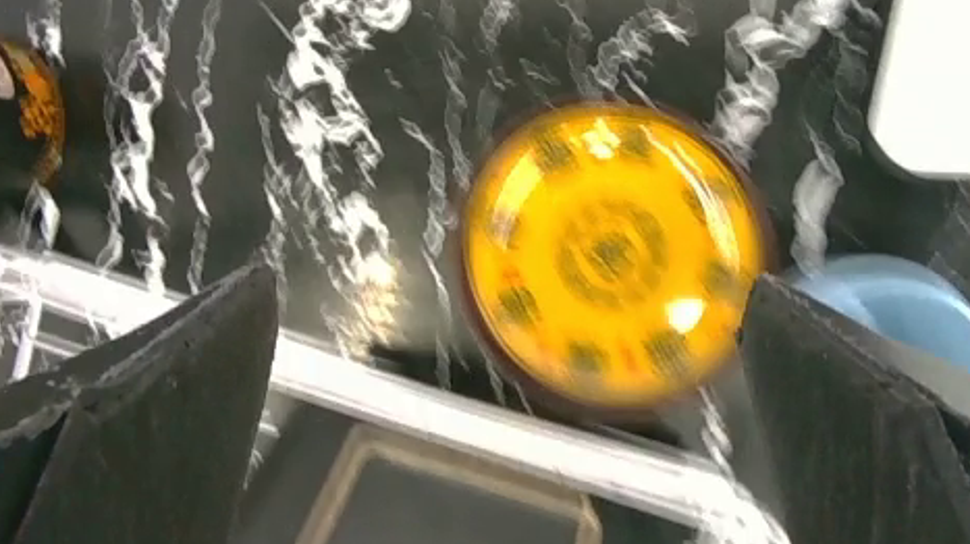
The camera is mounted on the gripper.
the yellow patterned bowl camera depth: 39.8 centimetres
